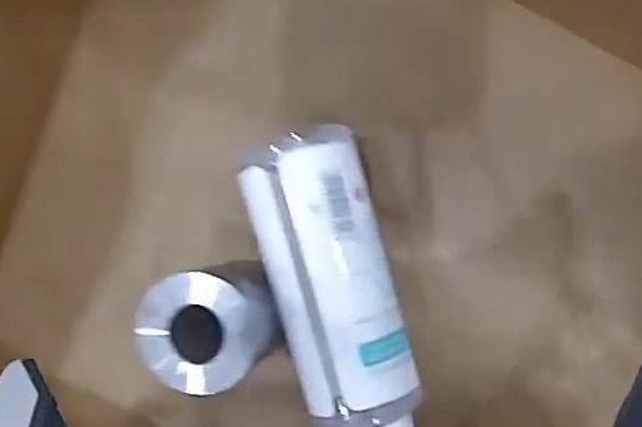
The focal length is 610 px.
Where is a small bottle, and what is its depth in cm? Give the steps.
Position in the image: (307, 198)
Edges: (291, 351), (402, 319)
Apparent span = √((402 − 291)² + (351 − 319)²) = 116 px
Real span ≈ 3.8 cm
Distance = focal length × real span ÷ apparent span = 610 × 3.8 ÷ 116 = 20.0 cm
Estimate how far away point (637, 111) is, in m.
0.20
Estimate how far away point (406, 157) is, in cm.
22.2
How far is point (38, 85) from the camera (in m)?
0.23
